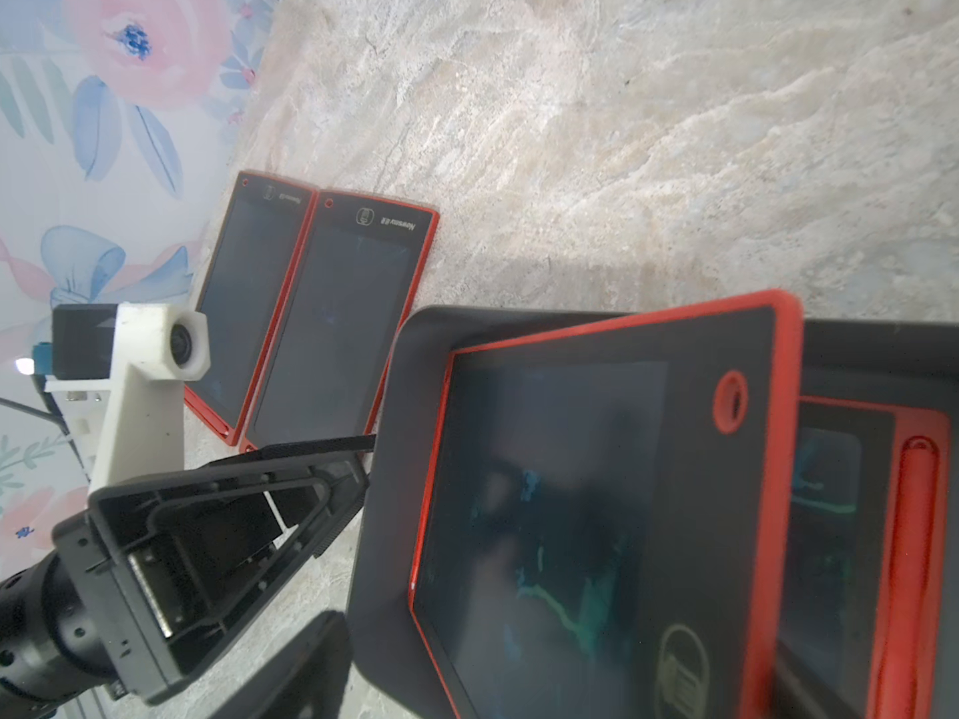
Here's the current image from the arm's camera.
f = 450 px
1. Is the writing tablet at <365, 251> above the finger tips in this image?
Yes.
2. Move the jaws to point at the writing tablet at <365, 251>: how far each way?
About 5.5 in to the left and 0.6 in up.
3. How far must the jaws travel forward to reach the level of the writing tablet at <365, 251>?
11.5 in from the fingertips.
